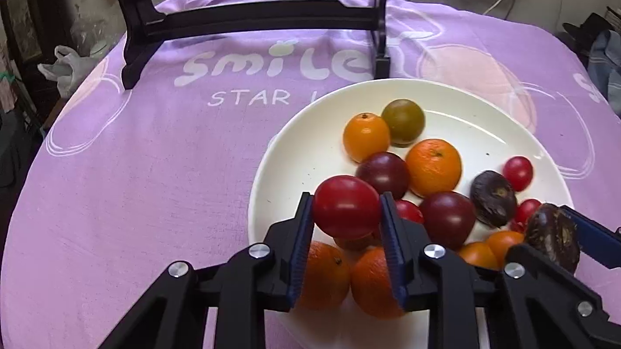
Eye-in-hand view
Q: In screen terms, is the small orange fruit @ 367,134 up or down from the red cherry tomato @ 345,205?
[1] up [2] down
A: [1]
Q: Suppose the small orange fruit @ 367,134 doesn't move. Would the red cherry tomato @ 345,205 have to travel farther from the camera or closer to the camera to reach it?
[1] farther [2] closer
A: [1]
Q: Does the red cherry tomato @ 345,205 measure narrower than 7 cm?
[1] No [2] Yes
A: [2]
